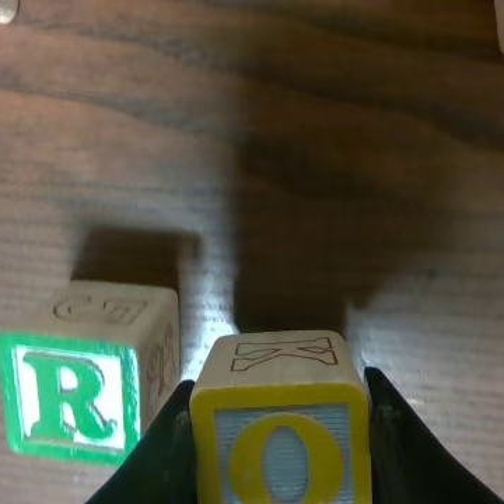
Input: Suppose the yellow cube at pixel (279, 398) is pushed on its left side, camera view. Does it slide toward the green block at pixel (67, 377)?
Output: no
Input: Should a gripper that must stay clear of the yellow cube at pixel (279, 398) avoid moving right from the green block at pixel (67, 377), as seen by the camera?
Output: yes
